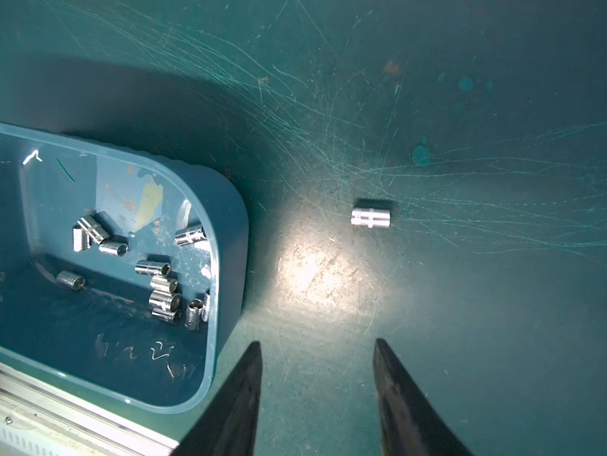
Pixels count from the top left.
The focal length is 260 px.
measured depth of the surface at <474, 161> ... 15.9 cm.
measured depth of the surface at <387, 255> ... 18.6 cm.
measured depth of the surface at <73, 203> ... 23.6 cm.
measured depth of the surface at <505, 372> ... 18.7 cm.
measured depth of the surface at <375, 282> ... 19.3 cm.
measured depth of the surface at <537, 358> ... 18.0 cm.
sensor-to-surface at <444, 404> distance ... 20.5 cm.
